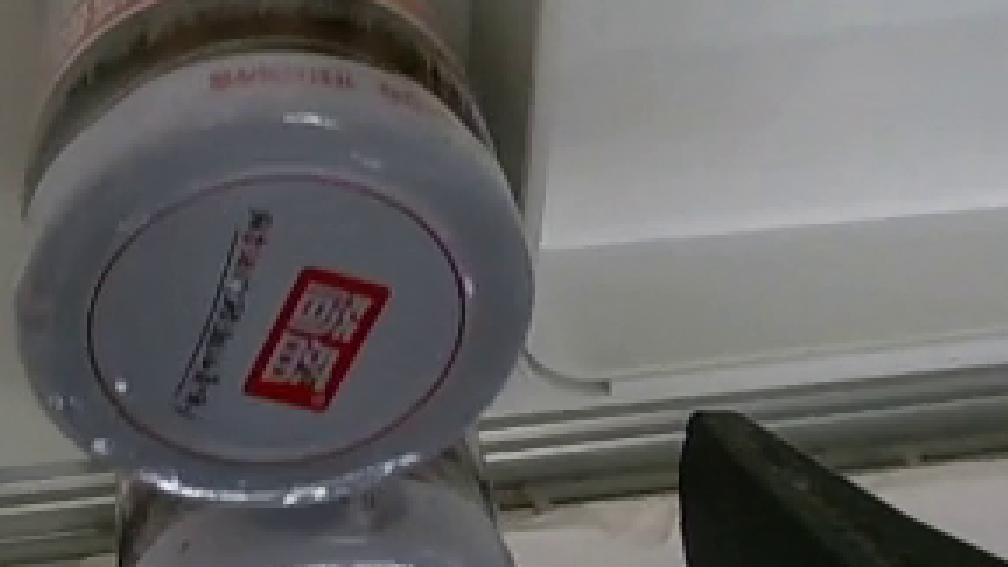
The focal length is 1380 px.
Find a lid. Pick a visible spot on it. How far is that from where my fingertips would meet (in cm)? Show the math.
Where the fingertips would meet: pixel (291, 437), depth ≈ 14.9 cm
Lid: pixel (278, 260), depth ≈ 15.5 cm
Ahead = object depth - fingertip depth = 15.5 - 14.9 = 0.6 cm
Right of the fingertips ≈ -0.2 cm
Down from the fingertips ≈ -1.9 cm
Total distance = √(ahead² + right² + down²) = √(0.6² + (-0.2)² + (-1.9)²) = 2.0 cm
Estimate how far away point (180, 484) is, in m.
0.175
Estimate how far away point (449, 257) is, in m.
0.158
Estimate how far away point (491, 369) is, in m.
0.170
